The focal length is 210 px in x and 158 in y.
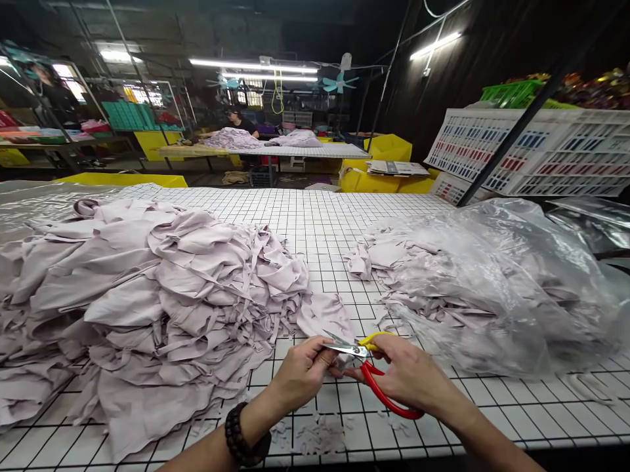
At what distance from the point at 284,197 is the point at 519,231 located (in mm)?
935

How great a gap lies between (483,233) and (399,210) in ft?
1.744

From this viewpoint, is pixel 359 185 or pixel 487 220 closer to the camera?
pixel 487 220

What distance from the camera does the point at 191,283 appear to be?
346mm

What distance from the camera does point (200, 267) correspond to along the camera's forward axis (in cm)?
36.8

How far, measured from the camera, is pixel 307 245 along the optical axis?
750 millimetres

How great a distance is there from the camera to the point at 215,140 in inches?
96.29

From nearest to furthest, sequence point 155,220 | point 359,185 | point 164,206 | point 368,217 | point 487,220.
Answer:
1. point 155,220
2. point 164,206
3. point 487,220
4. point 368,217
5. point 359,185

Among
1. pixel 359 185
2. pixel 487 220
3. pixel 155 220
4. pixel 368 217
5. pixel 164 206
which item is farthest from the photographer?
pixel 359 185

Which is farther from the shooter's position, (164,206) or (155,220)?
(164,206)

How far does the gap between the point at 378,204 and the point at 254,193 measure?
693mm

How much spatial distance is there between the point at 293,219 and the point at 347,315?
22.67 inches

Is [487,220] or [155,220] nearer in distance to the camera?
[155,220]

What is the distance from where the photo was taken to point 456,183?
52.36 inches

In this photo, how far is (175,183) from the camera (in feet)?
4.571

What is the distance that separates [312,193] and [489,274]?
964mm

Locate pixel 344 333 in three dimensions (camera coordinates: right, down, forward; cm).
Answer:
(6.3, 28.1, 44.4)

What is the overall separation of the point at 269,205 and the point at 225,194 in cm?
29.2

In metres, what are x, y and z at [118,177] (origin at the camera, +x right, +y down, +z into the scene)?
(-1.356, -0.534, 1.376)

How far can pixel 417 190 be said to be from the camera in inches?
72.03

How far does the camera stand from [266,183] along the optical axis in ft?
8.791

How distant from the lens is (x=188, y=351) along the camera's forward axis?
1.102 feet

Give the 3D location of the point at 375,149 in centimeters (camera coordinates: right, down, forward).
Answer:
(67.1, -129.6, 234.7)
